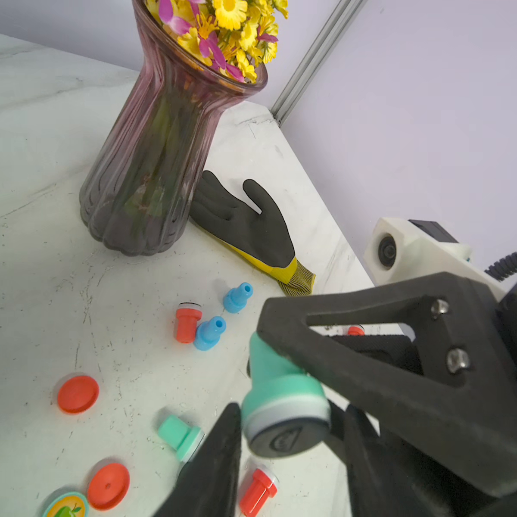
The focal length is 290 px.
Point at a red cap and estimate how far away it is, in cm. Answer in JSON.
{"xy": [77, 395], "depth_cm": 23.0}
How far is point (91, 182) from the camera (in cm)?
27.6
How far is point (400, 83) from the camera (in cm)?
57.1
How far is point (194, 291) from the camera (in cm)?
34.2
